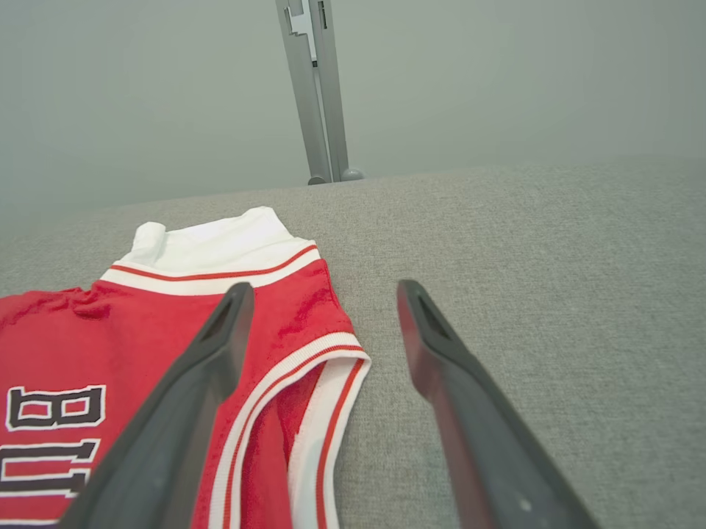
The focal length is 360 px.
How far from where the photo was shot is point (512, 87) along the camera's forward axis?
0.581 metres

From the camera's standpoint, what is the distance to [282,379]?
0.561 feet

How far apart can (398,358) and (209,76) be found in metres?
0.580

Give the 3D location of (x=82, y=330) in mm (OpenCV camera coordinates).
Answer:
(-183, 45, 224)

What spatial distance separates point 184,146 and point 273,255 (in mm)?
523

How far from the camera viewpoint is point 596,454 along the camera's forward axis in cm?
15.8

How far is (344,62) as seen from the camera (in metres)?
0.564

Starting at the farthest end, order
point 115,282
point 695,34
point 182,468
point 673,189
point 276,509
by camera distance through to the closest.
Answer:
point 695,34 → point 673,189 → point 115,282 → point 276,509 → point 182,468

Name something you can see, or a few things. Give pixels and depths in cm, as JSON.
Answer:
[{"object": "grey post", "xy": [318, 88], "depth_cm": 59.2}]

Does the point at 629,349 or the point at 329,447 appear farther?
the point at 629,349

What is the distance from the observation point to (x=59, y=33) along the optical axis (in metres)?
0.519

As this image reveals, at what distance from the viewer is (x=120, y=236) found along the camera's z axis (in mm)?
330

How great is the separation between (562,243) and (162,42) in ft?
2.039

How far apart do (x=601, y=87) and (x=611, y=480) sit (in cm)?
61.7

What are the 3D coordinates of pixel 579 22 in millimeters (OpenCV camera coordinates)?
(315, -337, 522)

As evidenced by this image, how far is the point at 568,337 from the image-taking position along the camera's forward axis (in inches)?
7.92

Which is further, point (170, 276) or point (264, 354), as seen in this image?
point (170, 276)

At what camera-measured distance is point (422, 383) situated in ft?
0.289
